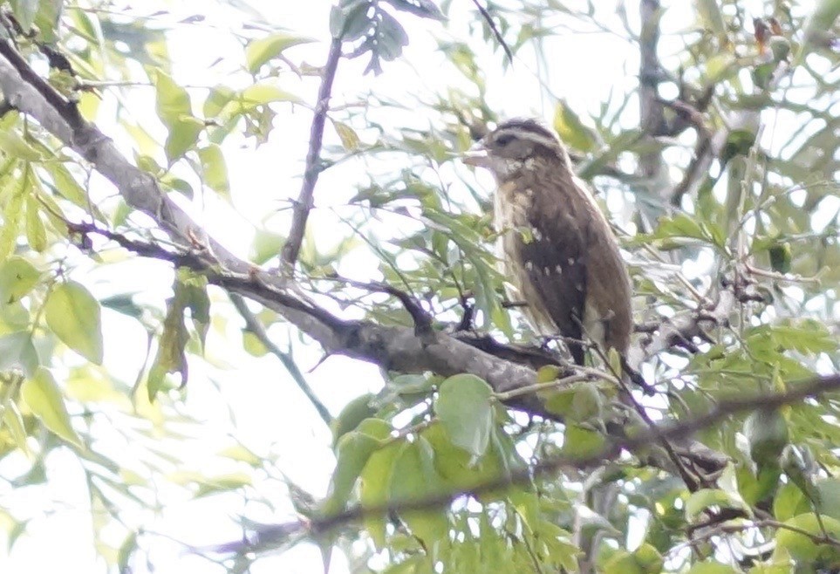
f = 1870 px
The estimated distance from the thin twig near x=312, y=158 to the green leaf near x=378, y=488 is 0.19 metres.
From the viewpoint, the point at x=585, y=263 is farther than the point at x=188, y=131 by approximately 0.50 metres.
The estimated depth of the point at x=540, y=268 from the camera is 1.51 metres.
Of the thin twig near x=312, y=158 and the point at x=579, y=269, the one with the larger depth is the point at x=579, y=269.
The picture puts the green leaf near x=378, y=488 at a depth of 0.94 metres.
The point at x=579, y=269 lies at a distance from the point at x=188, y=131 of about 0.56 metres.
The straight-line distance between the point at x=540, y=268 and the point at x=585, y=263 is 0.04 metres.
